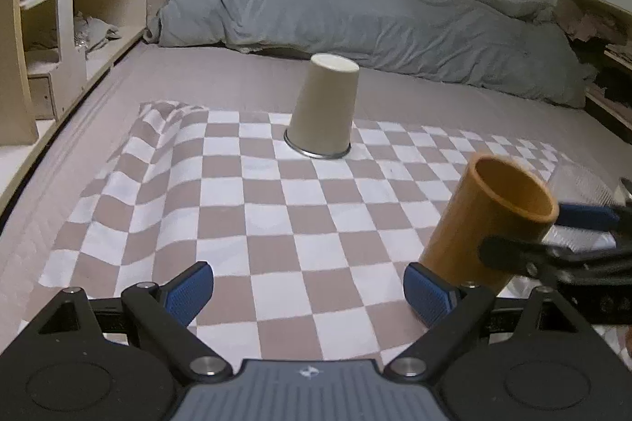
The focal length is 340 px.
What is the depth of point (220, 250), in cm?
25.5
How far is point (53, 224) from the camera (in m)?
0.28
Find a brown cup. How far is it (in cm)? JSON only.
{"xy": [487, 224], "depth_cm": 17.7}
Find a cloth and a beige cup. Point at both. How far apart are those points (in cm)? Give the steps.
Cloth: pixel (264, 202), depth ≈ 31.0 cm
Beige cup: pixel (325, 108), depth ≈ 37.0 cm
Difference across the image ≈ 11.7 cm
Depth difference = 37.0 - 31.0 = 6.0 cm
Distance = √(difference across the image² + depth difference²) = √(11.7² + 6.0²) = 13.1 cm
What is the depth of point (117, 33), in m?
0.73
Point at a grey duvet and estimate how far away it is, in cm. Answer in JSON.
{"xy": [355, 10], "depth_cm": 95.3}
